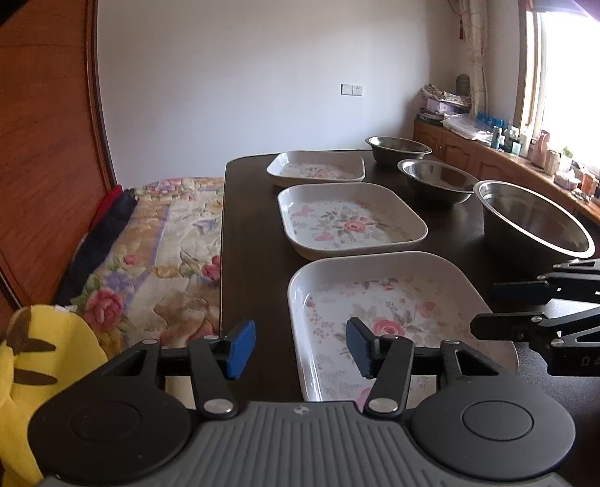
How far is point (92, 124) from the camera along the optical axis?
28.10 inches

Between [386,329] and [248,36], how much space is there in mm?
1906

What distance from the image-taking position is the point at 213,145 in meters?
1.730

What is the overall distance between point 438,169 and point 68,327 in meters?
0.668

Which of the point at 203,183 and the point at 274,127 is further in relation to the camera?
the point at 274,127

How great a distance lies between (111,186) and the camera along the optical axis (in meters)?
0.906

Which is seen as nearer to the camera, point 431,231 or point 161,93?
point 431,231

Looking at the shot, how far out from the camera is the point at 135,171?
5.514ft

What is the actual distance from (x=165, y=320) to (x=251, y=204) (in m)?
0.387

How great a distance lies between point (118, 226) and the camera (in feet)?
2.514

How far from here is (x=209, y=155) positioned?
5.791 ft

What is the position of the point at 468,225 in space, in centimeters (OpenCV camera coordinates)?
(20.8, -4.2, 30.3)

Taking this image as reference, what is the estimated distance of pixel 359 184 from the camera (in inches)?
13.18

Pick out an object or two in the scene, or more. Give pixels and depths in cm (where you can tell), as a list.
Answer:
- dark table (255, 232): 28.1 cm
- floral cover (158, 240): 76.7 cm
- yellow plush toy (41, 360)
- cluttered wooden counter (525, 157): 119.3 cm

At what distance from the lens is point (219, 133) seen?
168.8 centimetres

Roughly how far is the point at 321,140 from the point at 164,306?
1666 mm

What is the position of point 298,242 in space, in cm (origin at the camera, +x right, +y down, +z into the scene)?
(-0.4, -1.4, 24.1)

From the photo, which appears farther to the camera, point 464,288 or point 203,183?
point 203,183
